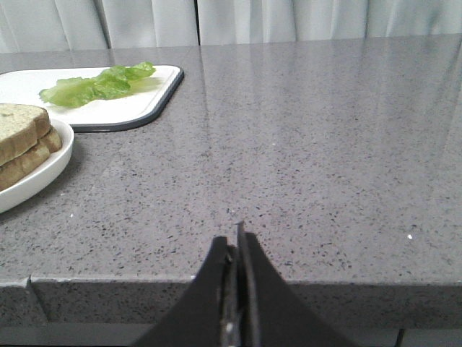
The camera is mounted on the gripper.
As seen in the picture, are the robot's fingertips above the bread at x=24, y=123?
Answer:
no
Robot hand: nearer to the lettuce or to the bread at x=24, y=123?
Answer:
the bread
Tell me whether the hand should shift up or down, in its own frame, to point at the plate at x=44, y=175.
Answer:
down
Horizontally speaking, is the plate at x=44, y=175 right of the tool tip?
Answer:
no
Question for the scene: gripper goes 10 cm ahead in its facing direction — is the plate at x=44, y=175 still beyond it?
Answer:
yes
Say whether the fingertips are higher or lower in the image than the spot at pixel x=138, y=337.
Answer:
higher
